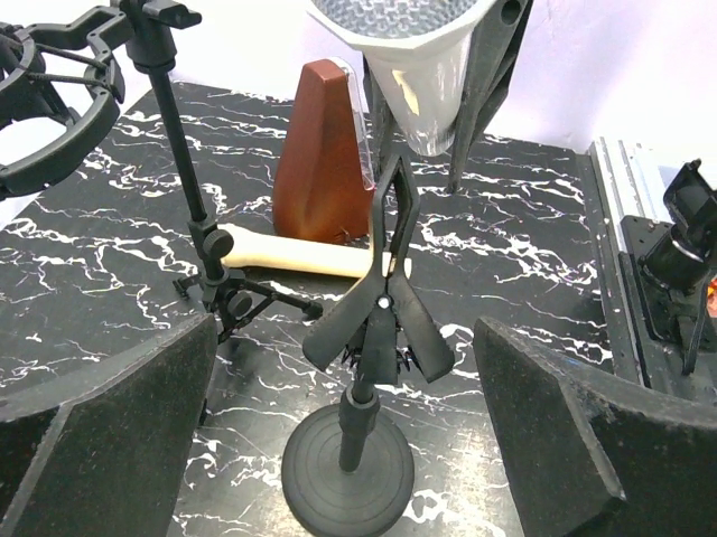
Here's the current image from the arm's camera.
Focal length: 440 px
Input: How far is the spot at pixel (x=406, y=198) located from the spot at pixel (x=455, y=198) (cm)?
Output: 47.4cm or so.
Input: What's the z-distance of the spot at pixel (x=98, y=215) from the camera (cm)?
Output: Approximately 53.8cm.
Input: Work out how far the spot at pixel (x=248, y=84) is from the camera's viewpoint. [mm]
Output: It's 763mm away.
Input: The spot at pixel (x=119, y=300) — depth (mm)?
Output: I'd estimate 460mm.
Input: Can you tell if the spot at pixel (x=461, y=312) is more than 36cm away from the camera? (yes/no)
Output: Yes
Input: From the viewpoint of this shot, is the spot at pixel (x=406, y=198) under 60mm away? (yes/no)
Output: No
